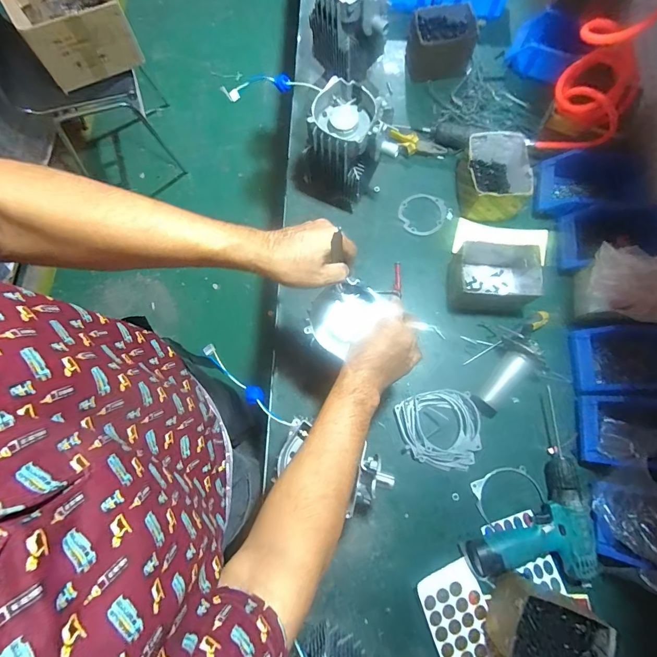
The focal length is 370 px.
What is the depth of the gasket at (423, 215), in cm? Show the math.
Edge pixels: (397, 213), (450, 213)
Real span ≈ 11.7 cm
Span in pixels = 450 - 397 = 53 px
Depth = focal length × real span / span in pixels = 370 × 11.7 / 53 = 81.7 cm
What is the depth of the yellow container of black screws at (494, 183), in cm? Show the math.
Edge pixels: (493, 131), (493, 222)
Real span ≈ 18.9 cm
Span in pixels = 222 - 131 = 91 px
Depth = focal length × real span / span in pixels = 370 × 18.9 / 91 = 76.8 cm
